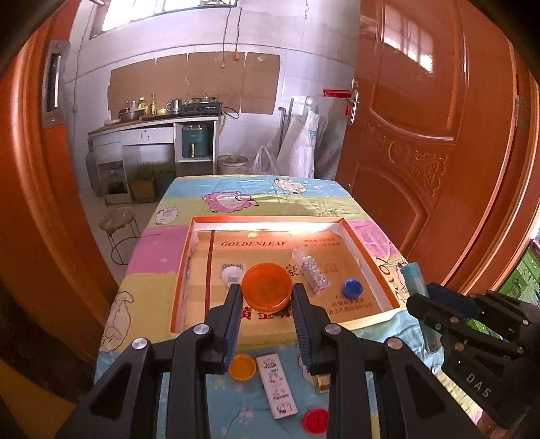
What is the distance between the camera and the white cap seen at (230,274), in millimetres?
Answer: about 282 mm
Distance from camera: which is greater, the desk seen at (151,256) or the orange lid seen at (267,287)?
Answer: the desk
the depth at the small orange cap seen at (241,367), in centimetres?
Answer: about 19.0 cm
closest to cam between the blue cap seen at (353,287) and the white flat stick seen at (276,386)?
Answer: the white flat stick
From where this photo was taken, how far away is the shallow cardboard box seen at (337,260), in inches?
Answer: about 13.6 in
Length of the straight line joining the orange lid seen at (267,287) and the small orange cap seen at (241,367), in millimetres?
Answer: about 134 mm
